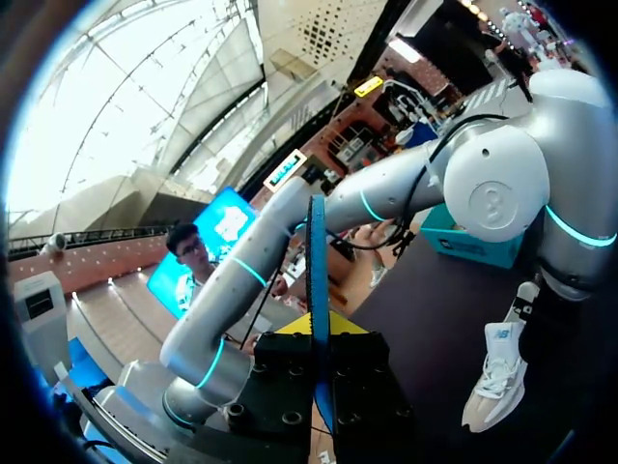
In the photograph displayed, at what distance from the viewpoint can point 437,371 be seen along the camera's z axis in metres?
0.379

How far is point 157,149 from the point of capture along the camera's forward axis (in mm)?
3476

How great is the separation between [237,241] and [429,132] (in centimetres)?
348.8

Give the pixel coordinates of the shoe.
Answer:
(497, 376)

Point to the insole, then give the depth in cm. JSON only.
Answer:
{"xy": [318, 261], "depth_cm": 9.7}

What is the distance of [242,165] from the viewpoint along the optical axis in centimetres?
600.1

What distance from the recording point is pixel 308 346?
0.076 metres

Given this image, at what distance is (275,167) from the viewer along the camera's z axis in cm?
670.2

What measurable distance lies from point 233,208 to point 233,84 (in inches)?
194.90

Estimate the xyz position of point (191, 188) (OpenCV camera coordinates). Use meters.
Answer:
(-4.068, -1.521, 5.257)

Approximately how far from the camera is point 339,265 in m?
3.164

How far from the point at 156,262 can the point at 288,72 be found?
6.170m

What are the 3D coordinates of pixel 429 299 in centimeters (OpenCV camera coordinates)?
(36.4, 20.9, 60.6)

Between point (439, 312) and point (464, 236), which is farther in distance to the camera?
point (439, 312)

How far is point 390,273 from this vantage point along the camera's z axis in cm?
93.2

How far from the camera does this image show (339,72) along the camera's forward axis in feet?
16.784

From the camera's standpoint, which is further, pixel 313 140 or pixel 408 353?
pixel 313 140

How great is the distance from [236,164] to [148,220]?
10.832ft

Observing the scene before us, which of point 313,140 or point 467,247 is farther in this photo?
point 313,140
